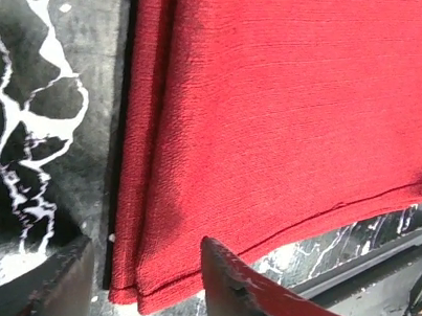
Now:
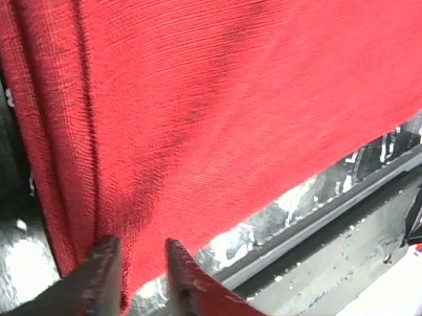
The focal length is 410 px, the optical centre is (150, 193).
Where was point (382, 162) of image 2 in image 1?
[398, 234]
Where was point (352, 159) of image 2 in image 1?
[374, 226]
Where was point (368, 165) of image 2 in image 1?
[385, 234]
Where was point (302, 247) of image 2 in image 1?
[318, 299]
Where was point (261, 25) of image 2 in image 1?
[325, 105]
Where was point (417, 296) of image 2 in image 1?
out of view
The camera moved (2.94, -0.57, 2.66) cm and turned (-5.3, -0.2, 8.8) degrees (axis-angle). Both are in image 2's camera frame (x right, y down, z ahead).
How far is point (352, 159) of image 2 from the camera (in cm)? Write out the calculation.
Match in image 1: (374, 226)
Lens distortion: small
Corrected for the turn = (374, 226) rotated by (5.3, 0.2, -8.8) degrees = (376, 153)
Parallax in x = 376 − 352 = 24 px
Pixels from centre = 376 − 150 = 226 px
Depth = (focal length × move right − pixels from centre × move ahead) / parallax = (410 × 2.94 − 226 × 2.66) / 24 = (1205.4 − 601.16) / 24 = 604.24 / 24 = 25.2 cm
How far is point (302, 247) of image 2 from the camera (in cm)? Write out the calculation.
Match in image 1: (318, 299)
Lens distortion: small
Corrected for the turn = (318, 299) rotated by (5.3, 0.2, -8.8) degrees = (328, 233)
Parallax in x = 328 − 302 = 26 px
Pixels from centre = 328 − 150 = 178 px
Depth = (focal length × move right − pixels from centre × move ahead) / parallax = (410 × 2.94 − 178 × 2.66) / 26 = (1205.4 − 473.48) / 26 = 731.92 / 26 = 28.2 cm
